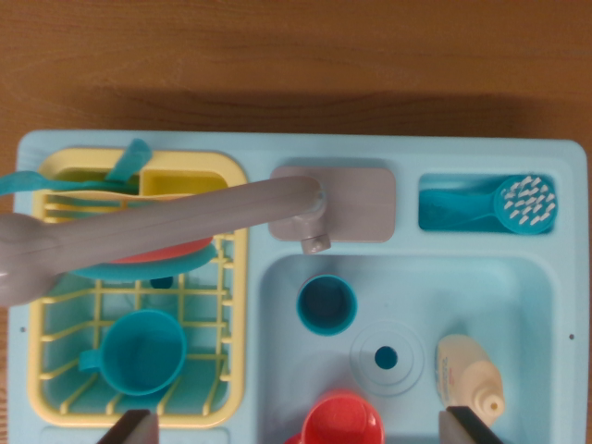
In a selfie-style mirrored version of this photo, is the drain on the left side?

Yes.

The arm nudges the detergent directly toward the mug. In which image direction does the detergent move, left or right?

Left.

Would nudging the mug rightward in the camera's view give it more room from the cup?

No.

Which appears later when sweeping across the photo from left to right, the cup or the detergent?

The detergent.

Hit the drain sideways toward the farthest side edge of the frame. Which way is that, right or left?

Left.

